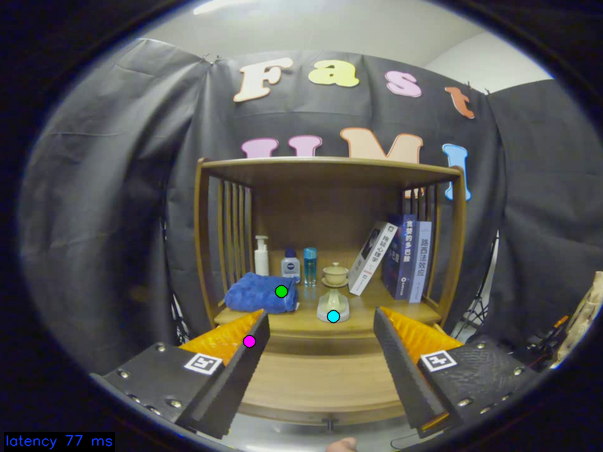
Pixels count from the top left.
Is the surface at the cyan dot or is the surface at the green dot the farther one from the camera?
The surface at the green dot.
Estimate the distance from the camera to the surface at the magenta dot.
Looks like 9.4cm.
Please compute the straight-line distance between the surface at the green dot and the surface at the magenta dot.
It comes to 37.8cm.
